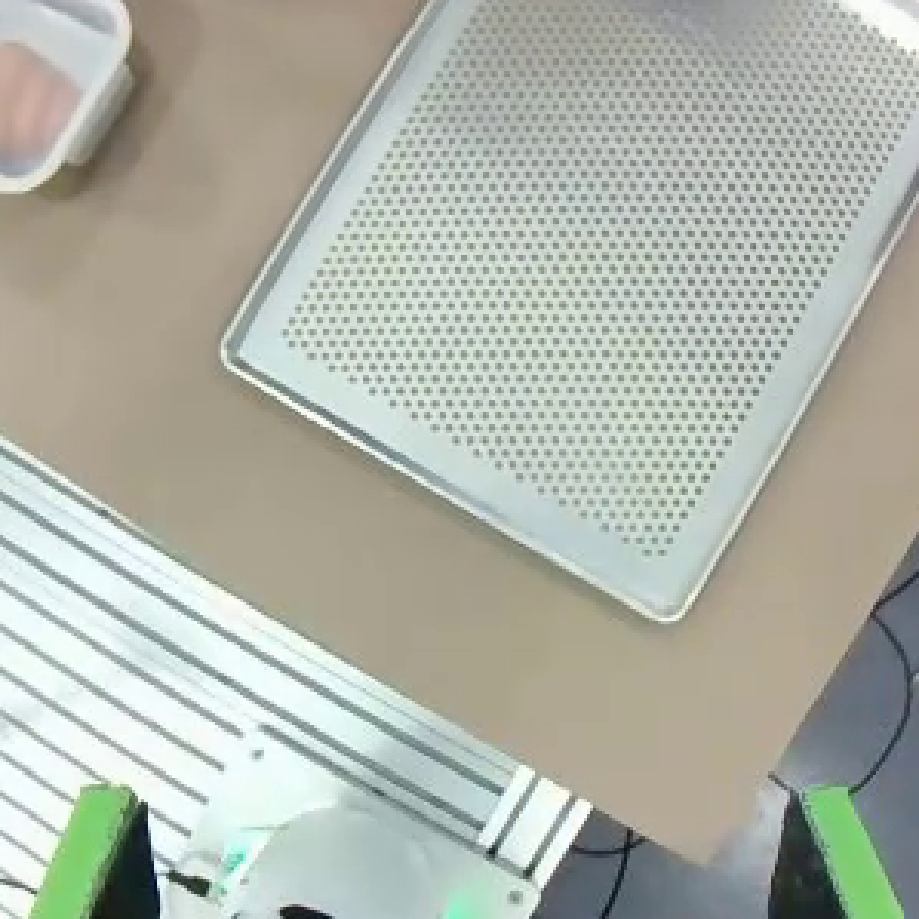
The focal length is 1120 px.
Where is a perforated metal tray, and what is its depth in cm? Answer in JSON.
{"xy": [573, 268], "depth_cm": 62.6}
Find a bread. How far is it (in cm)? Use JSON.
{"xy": [1, 99], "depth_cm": 61.3}
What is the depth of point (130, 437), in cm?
65.2
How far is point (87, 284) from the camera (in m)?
0.653
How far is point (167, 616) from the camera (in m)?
0.793
